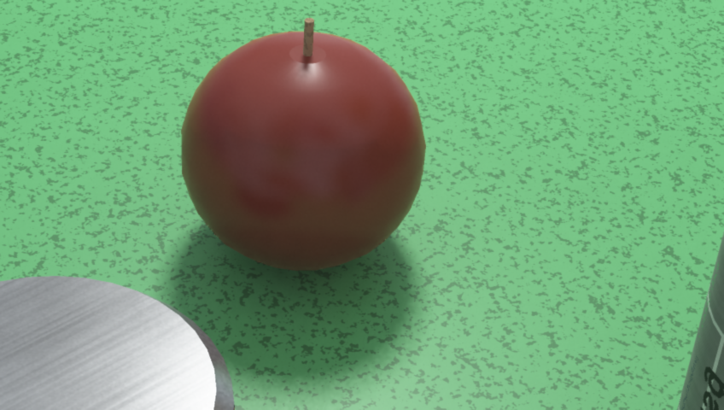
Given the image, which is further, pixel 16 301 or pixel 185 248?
pixel 185 248

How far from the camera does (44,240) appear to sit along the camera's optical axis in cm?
42.4

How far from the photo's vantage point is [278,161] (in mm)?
381

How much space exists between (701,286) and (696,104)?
9.6cm

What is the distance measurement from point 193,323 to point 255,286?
6.2 centimetres

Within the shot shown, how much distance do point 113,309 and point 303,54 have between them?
0.289ft

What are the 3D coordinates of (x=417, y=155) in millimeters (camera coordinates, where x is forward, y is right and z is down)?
(402, 15, -13)

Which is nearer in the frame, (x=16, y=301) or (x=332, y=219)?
(x=16, y=301)

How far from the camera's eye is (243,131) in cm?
38.4

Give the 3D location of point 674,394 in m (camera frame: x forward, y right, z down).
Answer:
(0.391, 0.081, 0.049)

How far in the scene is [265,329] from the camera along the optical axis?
401mm

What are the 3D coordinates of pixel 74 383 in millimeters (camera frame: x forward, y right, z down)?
(331, -63, 39)

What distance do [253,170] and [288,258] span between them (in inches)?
1.12

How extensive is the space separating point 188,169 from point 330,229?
4.3cm

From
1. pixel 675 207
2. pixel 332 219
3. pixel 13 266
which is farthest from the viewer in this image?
pixel 675 207

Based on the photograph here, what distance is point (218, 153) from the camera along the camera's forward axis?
15.26 inches

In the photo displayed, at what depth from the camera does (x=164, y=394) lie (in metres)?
0.330

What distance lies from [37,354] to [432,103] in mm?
194

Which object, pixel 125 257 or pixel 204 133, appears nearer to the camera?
pixel 204 133

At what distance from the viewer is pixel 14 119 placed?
47.1cm

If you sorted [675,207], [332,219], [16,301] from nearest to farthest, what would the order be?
[16,301], [332,219], [675,207]

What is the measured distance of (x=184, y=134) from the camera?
40.3 centimetres

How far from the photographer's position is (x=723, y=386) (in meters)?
0.303
